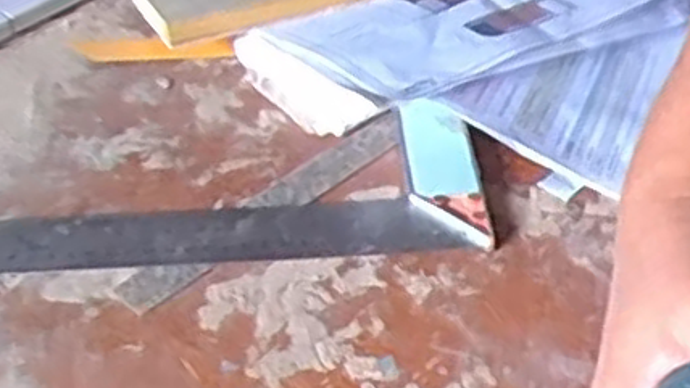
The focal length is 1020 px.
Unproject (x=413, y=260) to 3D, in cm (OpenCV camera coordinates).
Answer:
(3.4, 3.3, 51.4)

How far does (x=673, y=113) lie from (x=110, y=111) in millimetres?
331

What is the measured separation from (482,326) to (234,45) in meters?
0.251

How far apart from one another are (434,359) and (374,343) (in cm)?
2.9

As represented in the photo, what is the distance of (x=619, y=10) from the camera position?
0.646 m

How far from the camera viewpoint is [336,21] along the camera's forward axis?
61.9 centimetres

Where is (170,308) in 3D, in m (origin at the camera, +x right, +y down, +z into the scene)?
(-0.084, 0.055, 0.493)

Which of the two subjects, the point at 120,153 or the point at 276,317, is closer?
the point at 276,317

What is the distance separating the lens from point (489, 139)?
22.56 inches

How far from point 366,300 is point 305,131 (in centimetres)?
13.2

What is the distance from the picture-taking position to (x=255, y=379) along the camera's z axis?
464mm

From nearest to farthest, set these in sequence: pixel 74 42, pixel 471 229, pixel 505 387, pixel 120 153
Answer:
1. pixel 505 387
2. pixel 471 229
3. pixel 120 153
4. pixel 74 42

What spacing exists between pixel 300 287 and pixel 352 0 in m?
0.222

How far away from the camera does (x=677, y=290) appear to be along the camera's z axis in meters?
0.373

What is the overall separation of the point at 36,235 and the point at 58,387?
9.7cm

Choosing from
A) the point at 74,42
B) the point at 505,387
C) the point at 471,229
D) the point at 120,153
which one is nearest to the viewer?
the point at 505,387

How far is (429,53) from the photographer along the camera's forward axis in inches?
23.01

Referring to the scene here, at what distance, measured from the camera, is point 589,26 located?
0.629 m

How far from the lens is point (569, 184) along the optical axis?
0.558 m

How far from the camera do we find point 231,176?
1.835 feet

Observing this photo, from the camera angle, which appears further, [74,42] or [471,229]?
[74,42]

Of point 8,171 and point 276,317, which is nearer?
point 276,317

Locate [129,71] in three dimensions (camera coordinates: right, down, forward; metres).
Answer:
(-0.134, -0.076, 0.634)
